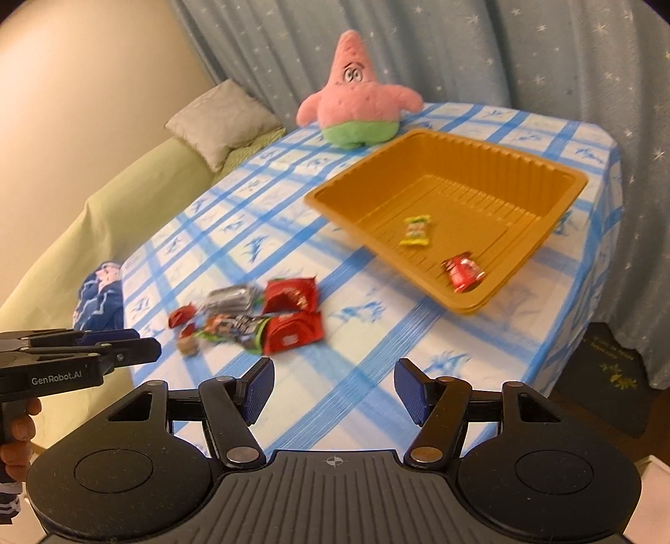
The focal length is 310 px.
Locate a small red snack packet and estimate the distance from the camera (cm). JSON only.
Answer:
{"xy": [462, 270], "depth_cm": 27.8}

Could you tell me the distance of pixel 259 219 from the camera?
53.6 centimetres

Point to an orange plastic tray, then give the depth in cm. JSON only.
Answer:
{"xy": [557, 209], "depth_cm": 21.5}

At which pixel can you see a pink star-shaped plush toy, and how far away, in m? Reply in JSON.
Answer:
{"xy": [356, 101], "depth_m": 0.500}

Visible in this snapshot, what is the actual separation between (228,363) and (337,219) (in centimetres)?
19.9

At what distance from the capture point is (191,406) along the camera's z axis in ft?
0.267

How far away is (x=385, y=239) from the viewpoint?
37.6cm

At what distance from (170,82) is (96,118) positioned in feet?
1.553

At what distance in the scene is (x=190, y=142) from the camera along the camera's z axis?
127.9 centimetres

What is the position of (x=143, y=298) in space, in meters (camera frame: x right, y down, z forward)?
(-0.362, 0.017, 0.518)

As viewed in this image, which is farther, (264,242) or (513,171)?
(264,242)

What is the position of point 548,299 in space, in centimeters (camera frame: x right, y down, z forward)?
(19.6, 0.9, 23.9)

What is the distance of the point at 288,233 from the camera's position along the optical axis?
0.469m

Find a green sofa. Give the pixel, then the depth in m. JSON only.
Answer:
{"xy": [124, 196], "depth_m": 1.221}

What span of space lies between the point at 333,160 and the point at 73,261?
138.4 centimetres

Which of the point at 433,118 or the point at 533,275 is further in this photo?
the point at 433,118

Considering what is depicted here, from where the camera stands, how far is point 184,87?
139.0 cm

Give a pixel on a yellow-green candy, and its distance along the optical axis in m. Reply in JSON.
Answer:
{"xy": [415, 230], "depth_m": 0.346}

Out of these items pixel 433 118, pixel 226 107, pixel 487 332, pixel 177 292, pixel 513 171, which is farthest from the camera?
pixel 226 107

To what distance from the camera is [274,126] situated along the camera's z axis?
137.7 centimetres

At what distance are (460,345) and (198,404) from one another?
223 millimetres

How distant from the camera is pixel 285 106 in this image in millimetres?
1283
